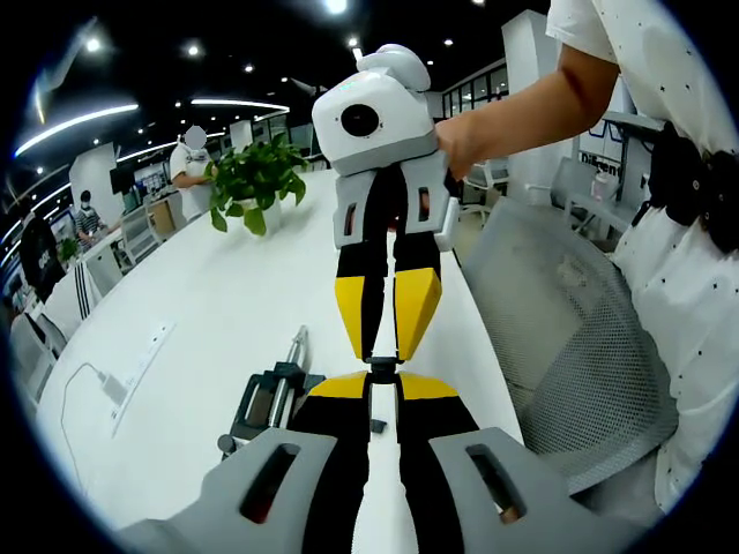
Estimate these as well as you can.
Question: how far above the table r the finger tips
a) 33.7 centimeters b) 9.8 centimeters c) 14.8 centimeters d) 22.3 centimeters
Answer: c)

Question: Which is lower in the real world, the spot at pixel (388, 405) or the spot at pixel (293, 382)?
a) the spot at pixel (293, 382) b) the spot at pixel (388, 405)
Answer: b)

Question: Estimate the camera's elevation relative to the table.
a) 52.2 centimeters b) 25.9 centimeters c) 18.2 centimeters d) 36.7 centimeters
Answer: b)

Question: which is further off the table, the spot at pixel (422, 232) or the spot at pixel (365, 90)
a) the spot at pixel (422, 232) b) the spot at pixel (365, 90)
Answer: b)

